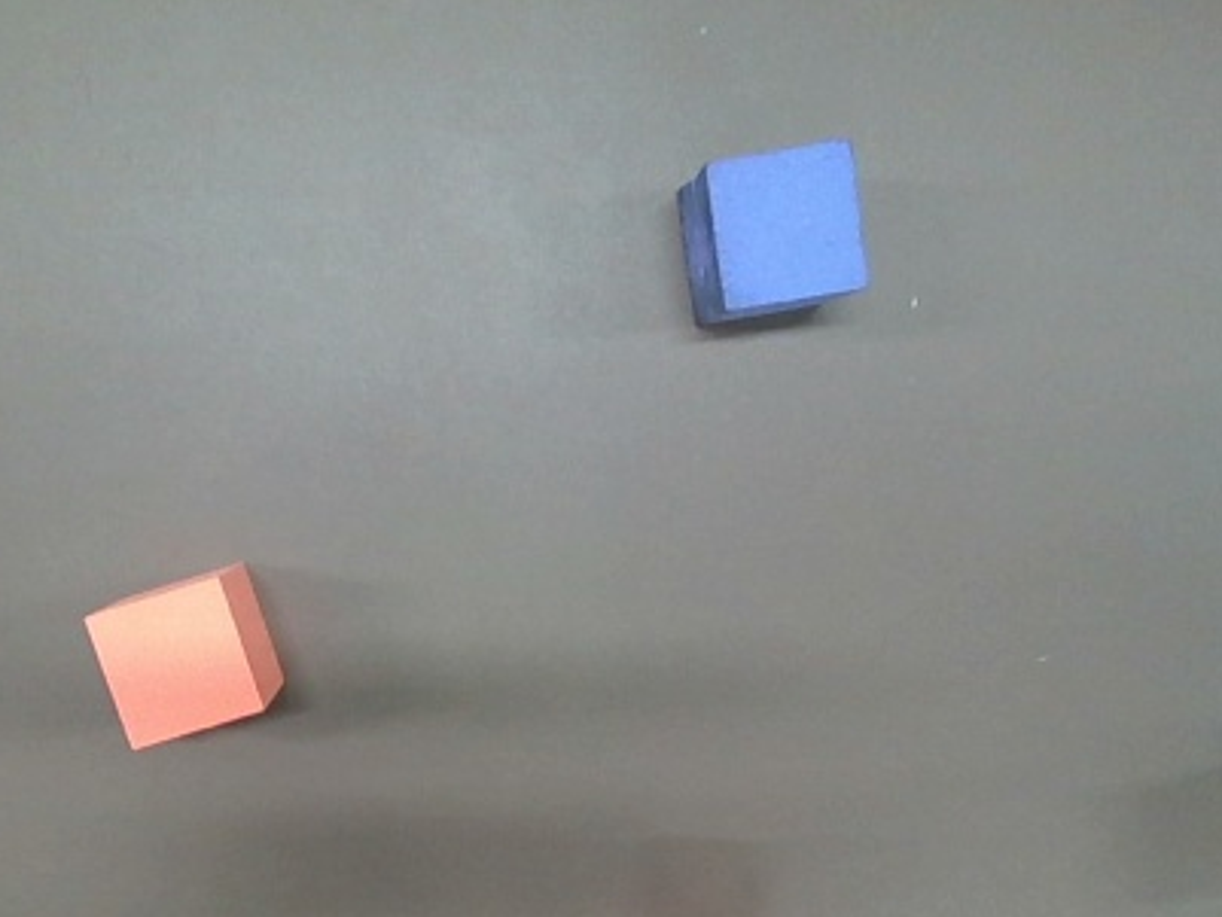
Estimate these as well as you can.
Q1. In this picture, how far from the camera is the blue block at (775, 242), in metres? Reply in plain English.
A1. The estimated depth of the blue block at (775, 242) from the camera is 0.472m.

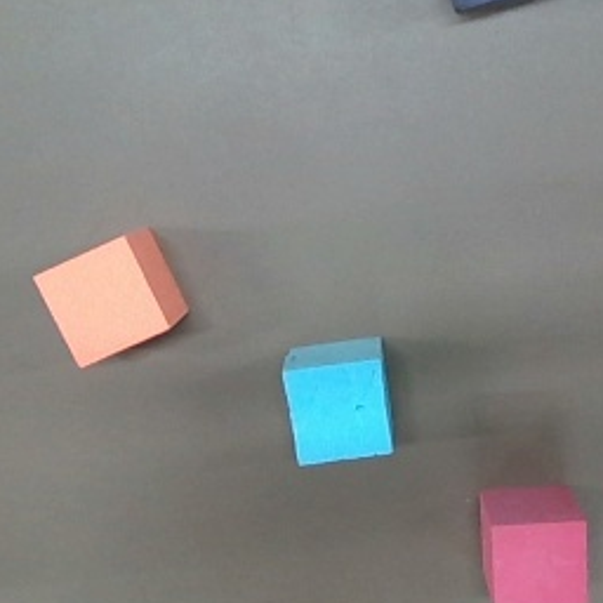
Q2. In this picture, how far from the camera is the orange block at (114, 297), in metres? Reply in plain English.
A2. The estimated depth of the orange block at (114, 297) from the camera is 0.525m.

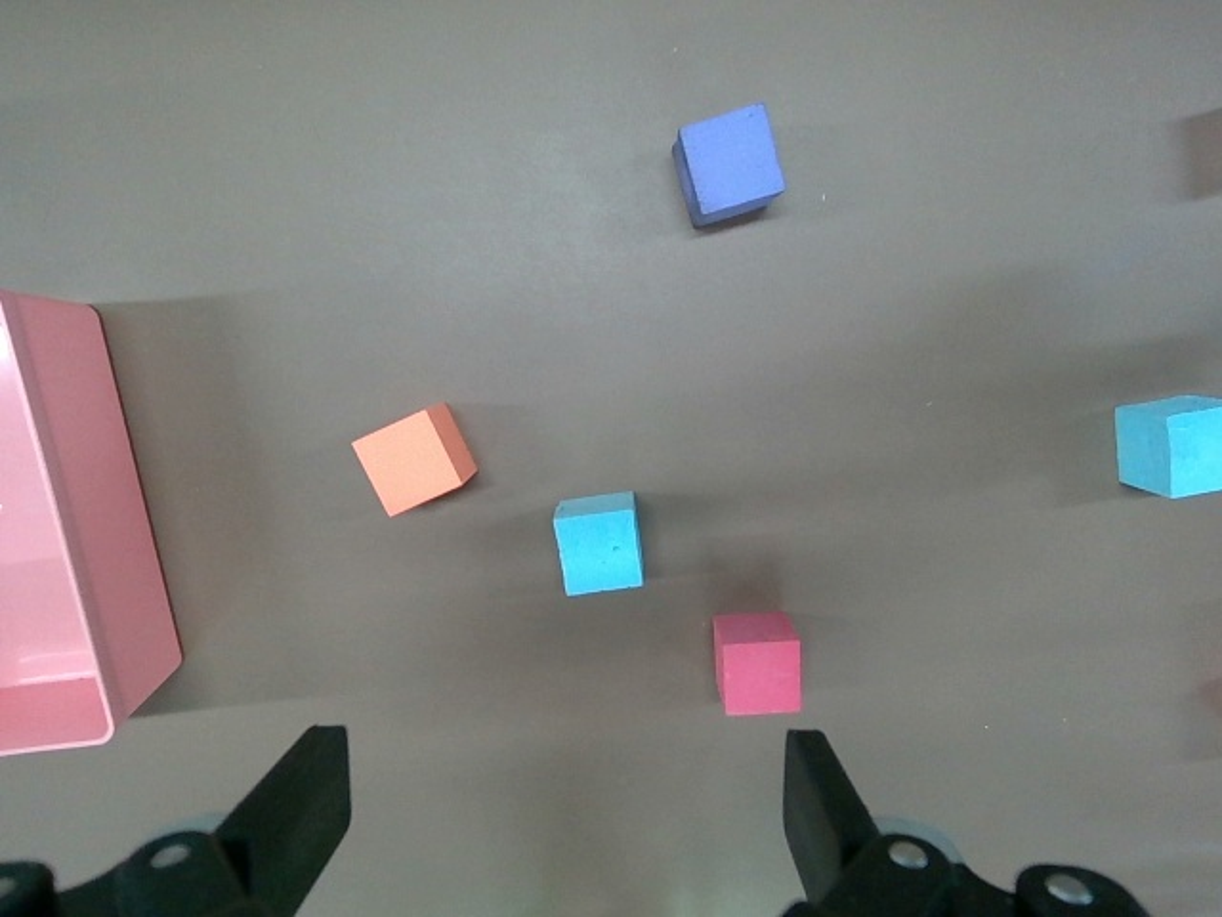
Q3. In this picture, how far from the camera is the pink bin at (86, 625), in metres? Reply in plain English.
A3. The estimated depth of the pink bin at (86, 625) from the camera is 0.508m.

